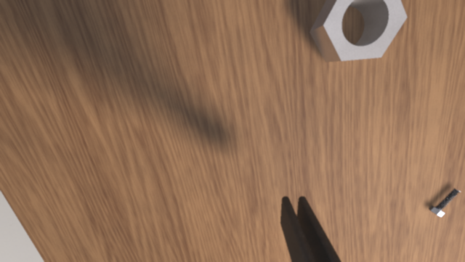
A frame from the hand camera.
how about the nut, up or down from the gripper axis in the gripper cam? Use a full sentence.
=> In the wrist camera image, pointing straight at the nut requires the gripper to move up.
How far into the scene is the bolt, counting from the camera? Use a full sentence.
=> From the lens, the bolt is about 132mm away.
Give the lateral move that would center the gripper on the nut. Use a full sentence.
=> The arm's lateral step to align the jaws with the nut is 39mm right.
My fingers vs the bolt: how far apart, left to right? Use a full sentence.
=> Centering the tool tip on the bolt calls for a sideways translation of 112mm right.
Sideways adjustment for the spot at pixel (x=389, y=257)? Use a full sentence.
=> Measured left/right from the fingertips, the spot at pixel (x=389, y=257) sits 90mm right.
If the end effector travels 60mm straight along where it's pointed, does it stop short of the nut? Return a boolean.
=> false
